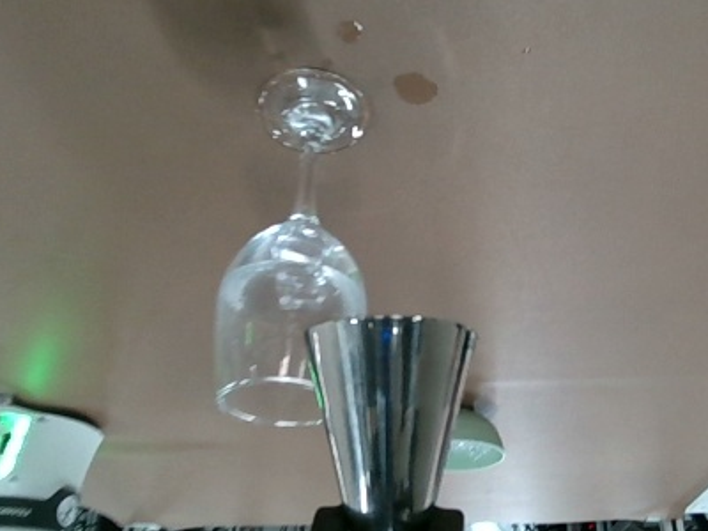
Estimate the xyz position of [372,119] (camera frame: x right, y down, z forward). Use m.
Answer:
(0.013, -0.093, 0.447)

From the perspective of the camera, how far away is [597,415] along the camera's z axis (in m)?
0.88

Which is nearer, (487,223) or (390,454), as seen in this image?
(390,454)

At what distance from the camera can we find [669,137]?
44.0 centimetres

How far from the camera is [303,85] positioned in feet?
1.40

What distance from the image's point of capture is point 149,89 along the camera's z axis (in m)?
0.44

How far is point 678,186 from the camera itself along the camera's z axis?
0.48m

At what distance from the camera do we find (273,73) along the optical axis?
420 millimetres

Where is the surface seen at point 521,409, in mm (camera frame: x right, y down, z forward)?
(219, 189, 871)

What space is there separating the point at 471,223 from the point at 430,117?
12.0 centimetres

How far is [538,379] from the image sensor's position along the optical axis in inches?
31.07

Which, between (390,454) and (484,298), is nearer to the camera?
(390,454)

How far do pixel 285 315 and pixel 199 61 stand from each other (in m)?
0.17

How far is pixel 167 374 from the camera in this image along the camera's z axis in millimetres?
811

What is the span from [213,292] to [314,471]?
592 millimetres

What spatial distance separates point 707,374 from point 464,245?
1.330 ft

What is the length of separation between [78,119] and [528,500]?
1.11 metres

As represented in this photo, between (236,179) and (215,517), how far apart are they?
3.778 ft

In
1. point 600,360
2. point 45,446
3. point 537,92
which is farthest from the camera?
point 45,446

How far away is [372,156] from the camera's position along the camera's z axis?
1.561 feet

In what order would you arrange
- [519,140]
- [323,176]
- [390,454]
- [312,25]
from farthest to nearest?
1. [323,176]
2. [519,140]
3. [312,25]
4. [390,454]

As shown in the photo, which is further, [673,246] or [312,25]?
[673,246]

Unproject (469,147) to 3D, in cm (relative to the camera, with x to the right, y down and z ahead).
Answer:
(7.9, -7.9, 46.3)
